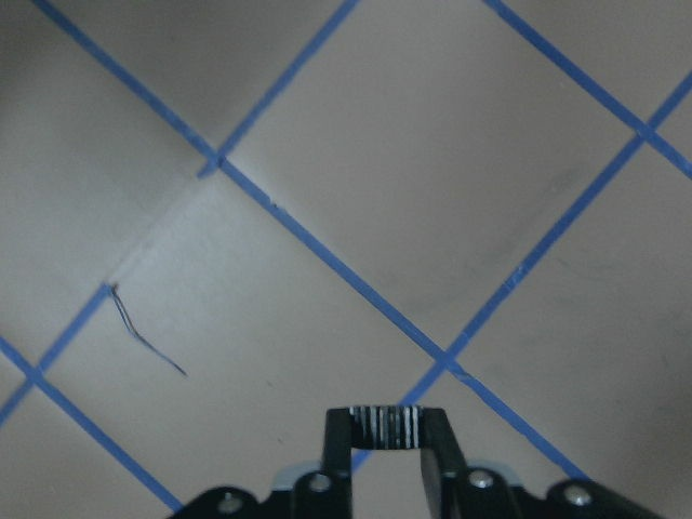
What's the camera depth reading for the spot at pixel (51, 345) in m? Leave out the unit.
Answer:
0.422
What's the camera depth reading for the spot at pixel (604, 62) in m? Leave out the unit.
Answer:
0.393
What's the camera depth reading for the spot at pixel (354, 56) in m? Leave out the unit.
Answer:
0.405
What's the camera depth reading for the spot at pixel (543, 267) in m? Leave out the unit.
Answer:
0.398
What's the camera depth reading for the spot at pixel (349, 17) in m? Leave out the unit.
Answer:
0.405
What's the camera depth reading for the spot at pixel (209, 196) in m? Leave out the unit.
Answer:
0.413
